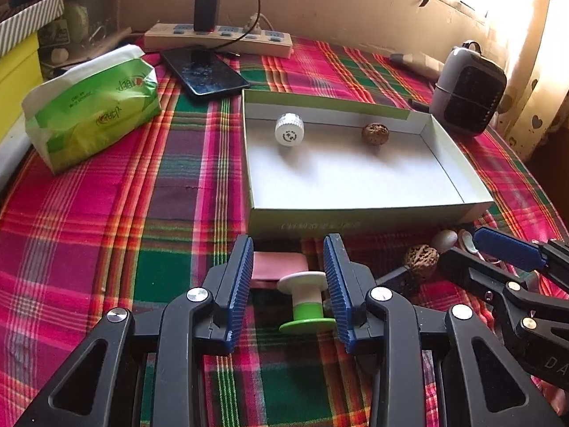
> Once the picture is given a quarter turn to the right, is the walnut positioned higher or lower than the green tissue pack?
lower
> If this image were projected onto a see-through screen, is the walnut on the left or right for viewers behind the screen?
left
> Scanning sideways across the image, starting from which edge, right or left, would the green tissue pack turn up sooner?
left
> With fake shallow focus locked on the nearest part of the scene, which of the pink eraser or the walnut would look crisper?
the pink eraser
